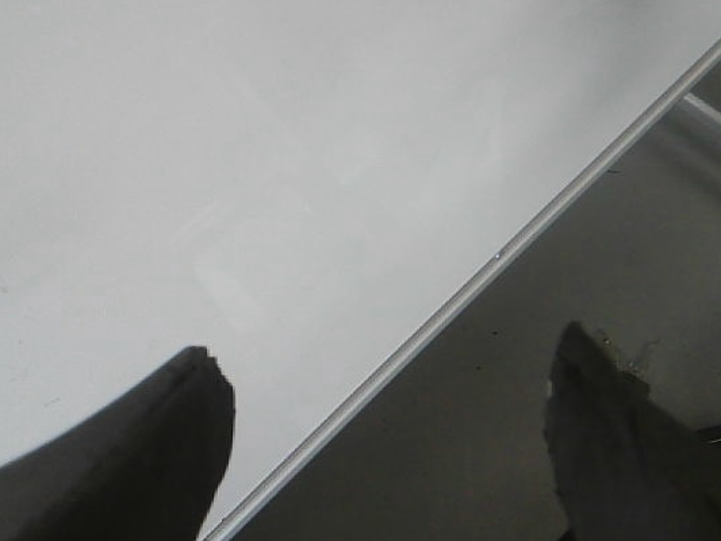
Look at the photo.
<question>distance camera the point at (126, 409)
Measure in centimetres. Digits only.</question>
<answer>9.3</answer>
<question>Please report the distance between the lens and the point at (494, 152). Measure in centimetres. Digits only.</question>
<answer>44.4</answer>
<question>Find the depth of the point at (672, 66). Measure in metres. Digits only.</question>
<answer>0.501</answer>
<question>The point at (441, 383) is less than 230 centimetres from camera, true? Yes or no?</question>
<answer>Yes</answer>
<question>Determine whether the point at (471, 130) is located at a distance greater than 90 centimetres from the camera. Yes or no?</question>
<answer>No</answer>
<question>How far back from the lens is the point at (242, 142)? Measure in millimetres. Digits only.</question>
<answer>353</answer>
